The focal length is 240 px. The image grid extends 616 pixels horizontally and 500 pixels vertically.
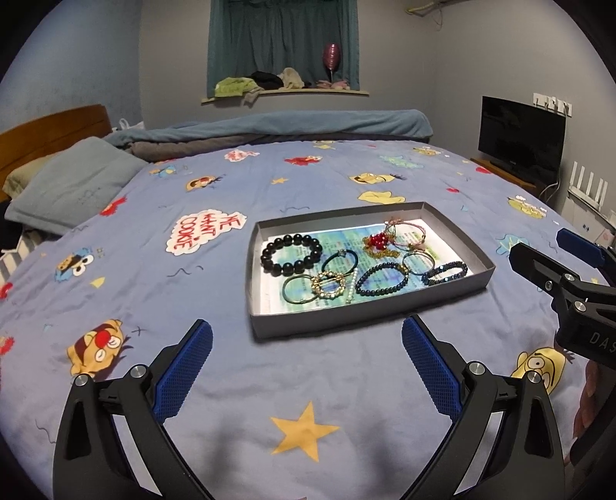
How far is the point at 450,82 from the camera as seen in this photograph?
4.833 ft

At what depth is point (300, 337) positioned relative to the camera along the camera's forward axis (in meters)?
0.223

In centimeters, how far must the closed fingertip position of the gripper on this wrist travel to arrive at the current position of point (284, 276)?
17.1

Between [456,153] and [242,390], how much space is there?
90.84 inches

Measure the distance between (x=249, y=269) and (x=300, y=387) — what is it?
0.150m

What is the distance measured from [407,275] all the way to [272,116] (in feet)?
3.618

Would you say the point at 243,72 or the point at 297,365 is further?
the point at 243,72

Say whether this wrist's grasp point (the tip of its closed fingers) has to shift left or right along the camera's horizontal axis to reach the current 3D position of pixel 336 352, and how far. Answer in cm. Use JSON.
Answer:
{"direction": "right", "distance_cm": 2.7}

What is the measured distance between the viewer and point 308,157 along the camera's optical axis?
2.615 feet

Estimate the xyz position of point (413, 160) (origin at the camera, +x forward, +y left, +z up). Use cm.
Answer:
(75.4, -38.4, 34.2)

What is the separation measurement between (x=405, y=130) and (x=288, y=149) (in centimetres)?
66.8

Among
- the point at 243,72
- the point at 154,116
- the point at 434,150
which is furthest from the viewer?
the point at 243,72

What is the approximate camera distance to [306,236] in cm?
35.4

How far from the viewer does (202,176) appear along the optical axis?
0.689m

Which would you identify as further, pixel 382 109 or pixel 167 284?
pixel 382 109

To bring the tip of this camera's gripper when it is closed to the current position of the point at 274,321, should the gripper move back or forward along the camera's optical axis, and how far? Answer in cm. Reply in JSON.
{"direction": "forward", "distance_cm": 8.0}

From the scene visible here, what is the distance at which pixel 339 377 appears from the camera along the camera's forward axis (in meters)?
0.184

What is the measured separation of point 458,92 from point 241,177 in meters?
2.113

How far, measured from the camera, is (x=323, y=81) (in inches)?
84.99

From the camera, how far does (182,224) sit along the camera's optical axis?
425mm

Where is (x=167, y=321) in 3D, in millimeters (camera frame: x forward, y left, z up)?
(237, 166, -79)

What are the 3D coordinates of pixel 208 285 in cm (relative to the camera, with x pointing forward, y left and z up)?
(29.0, 13.0, -4.1)

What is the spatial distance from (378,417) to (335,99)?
245.1 cm

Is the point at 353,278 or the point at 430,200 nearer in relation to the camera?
the point at 353,278

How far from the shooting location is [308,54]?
2056 millimetres

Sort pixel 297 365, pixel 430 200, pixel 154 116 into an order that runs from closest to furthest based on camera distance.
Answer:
pixel 297 365 < pixel 430 200 < pixel 154 116

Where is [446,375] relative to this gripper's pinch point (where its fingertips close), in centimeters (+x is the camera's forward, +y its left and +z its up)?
(-6.7, -4.8, -0.7)
